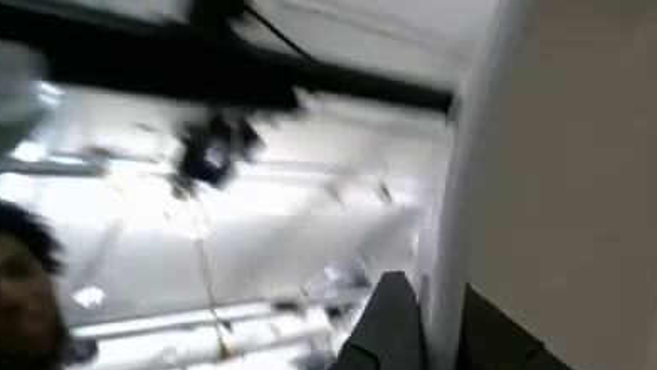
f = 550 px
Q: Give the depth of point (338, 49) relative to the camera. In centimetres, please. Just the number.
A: 262.0
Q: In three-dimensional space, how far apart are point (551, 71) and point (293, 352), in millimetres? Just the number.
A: 3742
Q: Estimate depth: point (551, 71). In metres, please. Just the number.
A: 0.144
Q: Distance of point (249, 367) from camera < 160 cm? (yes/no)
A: no
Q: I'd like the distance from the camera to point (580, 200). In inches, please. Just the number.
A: 6.1
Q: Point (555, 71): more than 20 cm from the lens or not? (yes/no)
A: no
